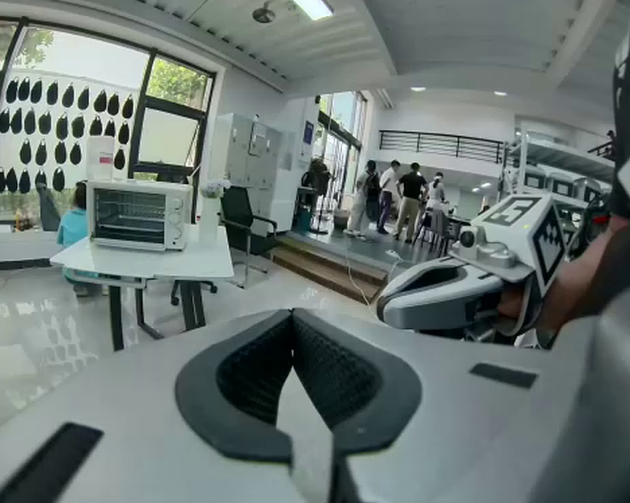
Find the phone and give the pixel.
There isn't a phone in this view.
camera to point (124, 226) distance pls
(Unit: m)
About 0.66 metres.
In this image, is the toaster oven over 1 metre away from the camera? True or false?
False.
